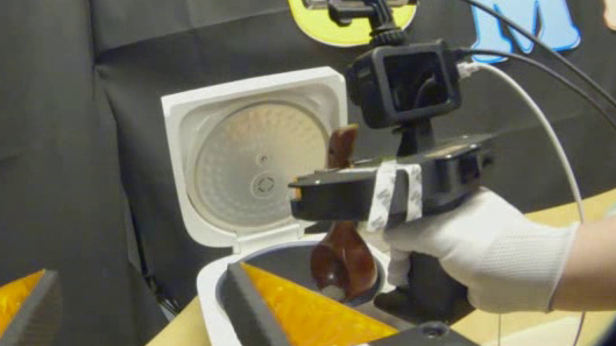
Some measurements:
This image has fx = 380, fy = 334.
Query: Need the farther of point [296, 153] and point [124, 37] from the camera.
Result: point [124, 37]
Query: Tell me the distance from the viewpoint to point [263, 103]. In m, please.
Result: 0.480 m
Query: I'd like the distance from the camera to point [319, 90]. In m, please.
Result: 0.506 m
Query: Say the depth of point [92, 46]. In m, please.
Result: 0.834 m
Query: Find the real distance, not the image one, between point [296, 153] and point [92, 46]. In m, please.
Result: 0.725 m
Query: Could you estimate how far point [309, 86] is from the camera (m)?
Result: 0.495 m
